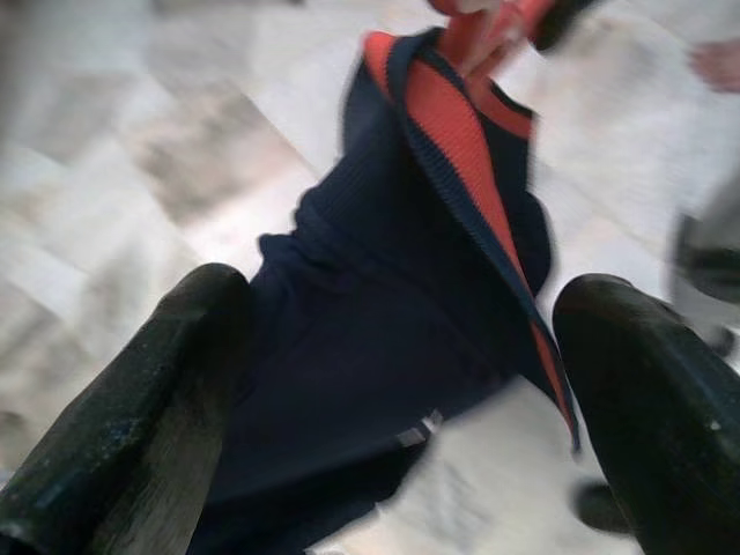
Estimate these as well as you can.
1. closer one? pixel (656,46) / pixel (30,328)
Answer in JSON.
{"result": "pixel (656,46)"}
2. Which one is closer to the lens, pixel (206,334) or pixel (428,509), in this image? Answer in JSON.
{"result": "pixel (206,334)"}
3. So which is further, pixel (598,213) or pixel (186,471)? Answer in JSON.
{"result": "pixel (598,213)"}
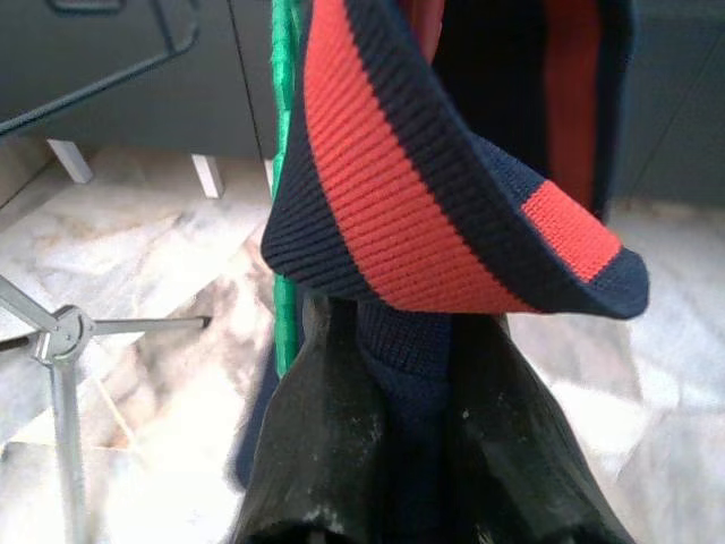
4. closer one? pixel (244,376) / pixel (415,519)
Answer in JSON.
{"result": "pixel (415,519)"}
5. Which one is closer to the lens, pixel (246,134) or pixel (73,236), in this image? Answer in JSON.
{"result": "pixel (246,134)"}
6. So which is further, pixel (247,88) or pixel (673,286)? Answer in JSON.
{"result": "pixel (673,286)"}
